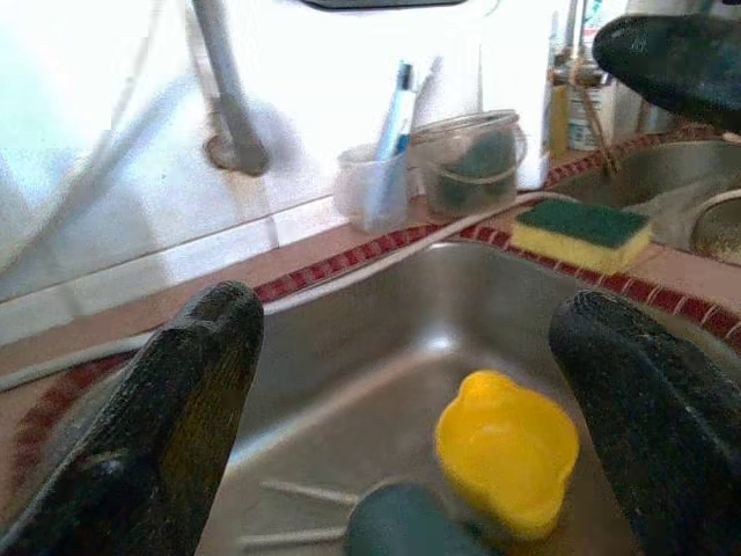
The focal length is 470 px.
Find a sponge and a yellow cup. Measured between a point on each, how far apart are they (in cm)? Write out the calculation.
Sponge: pixel (579, 232), depth ≈ 38.5 cm
Yellow cup: pixel (506, 450), depth ≈ 36.2 cm
Offset across the image ≈ 18.4 cm
Depth offset = 38.5 - 36.2 = 2.3 cm
Distance = √(offset across the image² + depth offset²) = √(18.4² + 2.3²) = 18.5 cm
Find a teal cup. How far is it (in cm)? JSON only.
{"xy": [400, 527], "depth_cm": 30.0}
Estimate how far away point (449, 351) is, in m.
0.503
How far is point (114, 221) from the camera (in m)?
0.385
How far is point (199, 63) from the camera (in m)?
0.364
